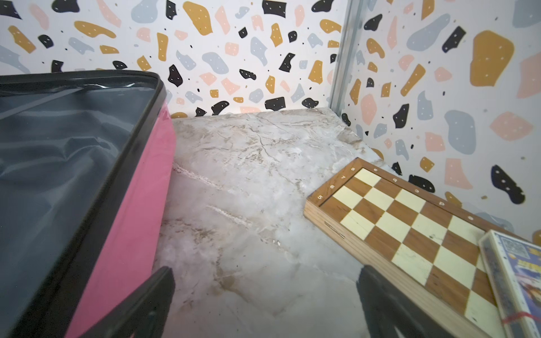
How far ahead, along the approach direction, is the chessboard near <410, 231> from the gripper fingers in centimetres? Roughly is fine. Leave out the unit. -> 8
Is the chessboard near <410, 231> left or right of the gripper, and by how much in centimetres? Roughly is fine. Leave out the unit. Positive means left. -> -14
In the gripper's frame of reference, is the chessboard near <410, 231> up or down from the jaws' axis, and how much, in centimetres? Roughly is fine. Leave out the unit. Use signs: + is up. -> -5
